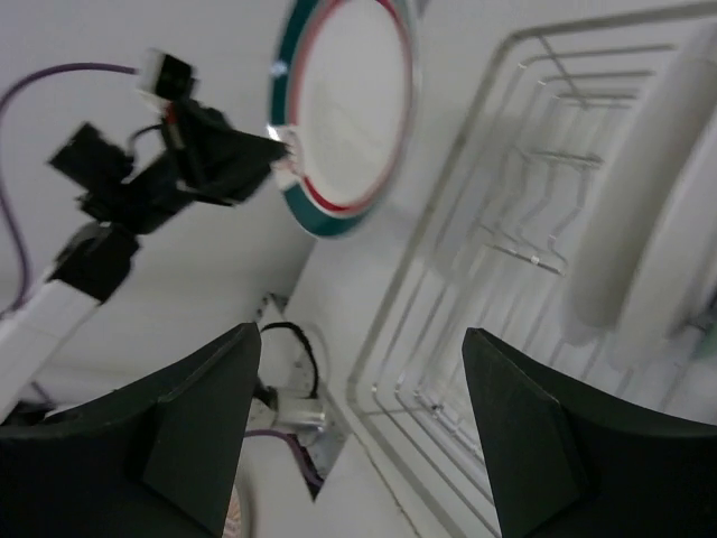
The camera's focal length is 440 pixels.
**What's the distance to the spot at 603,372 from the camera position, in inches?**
14.5 inches

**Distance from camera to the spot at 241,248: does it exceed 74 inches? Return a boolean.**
false

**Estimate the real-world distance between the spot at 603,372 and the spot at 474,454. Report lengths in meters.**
0.157 meters

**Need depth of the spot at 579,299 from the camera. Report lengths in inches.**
9.2 inches

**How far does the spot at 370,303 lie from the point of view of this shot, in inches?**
25.9 inches

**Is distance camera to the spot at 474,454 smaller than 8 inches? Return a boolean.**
false

